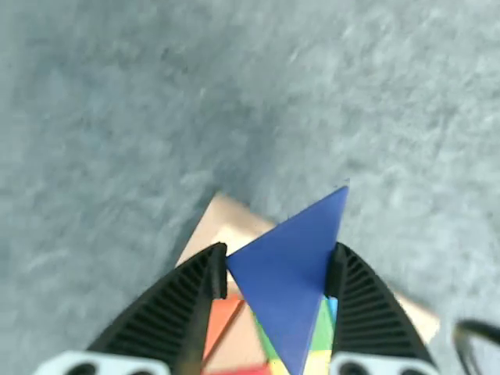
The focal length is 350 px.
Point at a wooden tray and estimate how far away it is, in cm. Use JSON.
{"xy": [223, 222], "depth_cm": 16.4}
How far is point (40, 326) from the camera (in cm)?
18.8
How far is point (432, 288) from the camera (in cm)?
16.9
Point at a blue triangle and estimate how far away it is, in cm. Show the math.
Location: (291, 270)
Opposite edges: (227, 259), (324, 282)
Size in the image = sqrt((324 - 227)**2 + (282 - 259)**2) = 100 px
Physical size ~ 3.3 cm
Depth = focal length * physical size / size in the image = 350 * 3.3 / 100 = 11.6 cm
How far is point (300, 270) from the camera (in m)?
0.116
